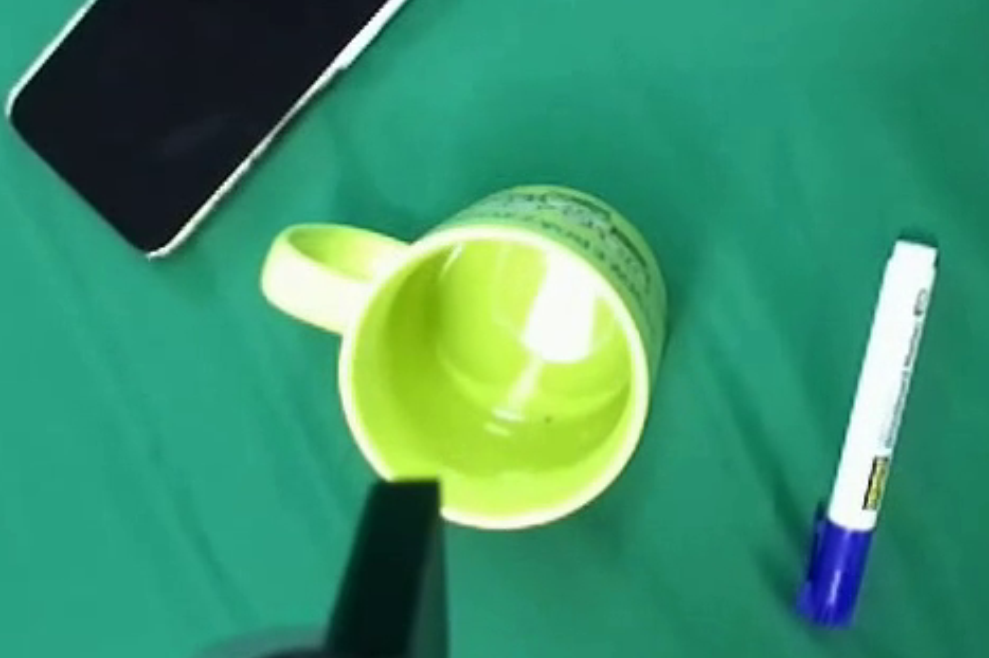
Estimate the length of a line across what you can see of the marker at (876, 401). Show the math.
Physical size ~ 13.3 cm
Endpoints: (818, 625), (918, 242)
Size in pixels = sqrt((918 - 818)**2 + (625 - 242)**2) = 396 px
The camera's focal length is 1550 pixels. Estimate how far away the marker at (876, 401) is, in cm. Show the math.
Depth = focal length * physical size / size in pixels = 1550 * 13.3 / 396 = 52.1 cm
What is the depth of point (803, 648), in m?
0.536
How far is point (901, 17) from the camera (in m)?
0.481
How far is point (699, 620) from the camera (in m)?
0.538
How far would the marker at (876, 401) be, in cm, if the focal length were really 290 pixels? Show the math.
Depth = focal length * physical size / size in pixels = 290 * 13.3 / 396 = 9.7 cm
